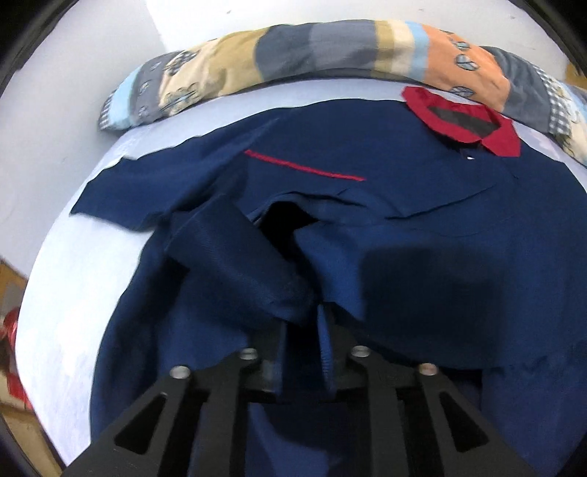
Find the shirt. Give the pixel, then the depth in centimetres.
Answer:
(440, 239), 12.3 centimetres
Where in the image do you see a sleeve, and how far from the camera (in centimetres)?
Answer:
(121, 198), 23.3 centimetres
